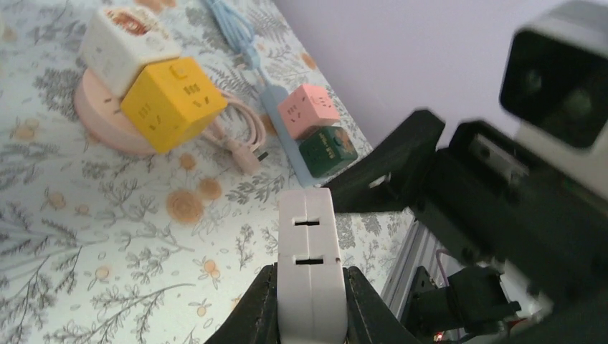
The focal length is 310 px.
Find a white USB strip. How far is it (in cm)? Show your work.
Pixel: (311, 293)
Edges: (277, 267), (341, 265)
Span in the image = sqrt((341 - 277)**2 + (267 - 265)**2) = 64 px
Real span ~ 1.6 cm
Depth = focal length * real span / span in the image = 310 * 1.6 / 64 = 7.8 cm
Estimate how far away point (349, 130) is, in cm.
69.2
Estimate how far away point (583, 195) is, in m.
0.129
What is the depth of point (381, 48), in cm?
70.4
